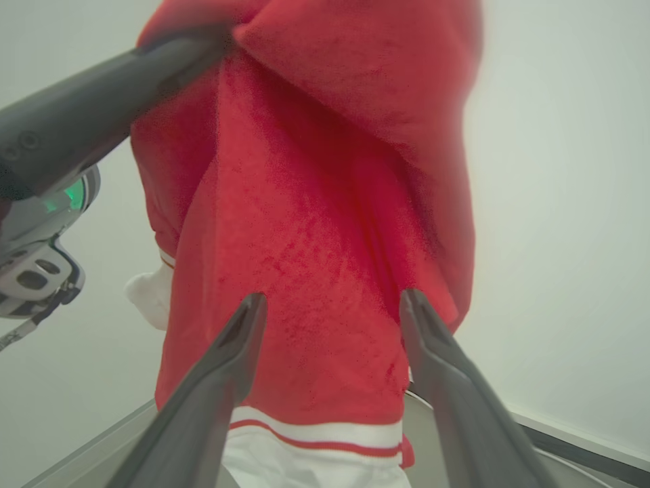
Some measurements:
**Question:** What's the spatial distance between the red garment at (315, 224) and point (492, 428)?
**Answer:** around 8.9 cm

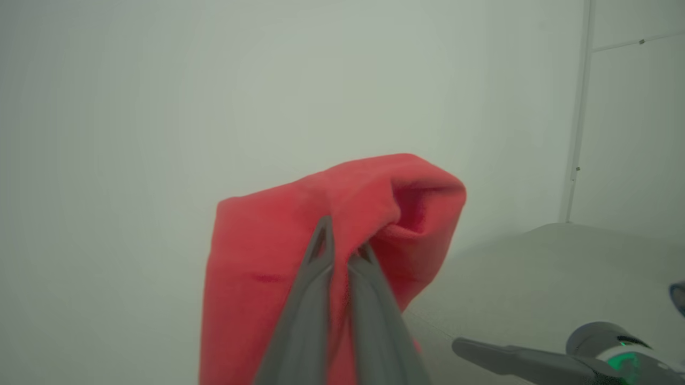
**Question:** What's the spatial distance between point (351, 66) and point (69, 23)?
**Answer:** around 48.2 cm

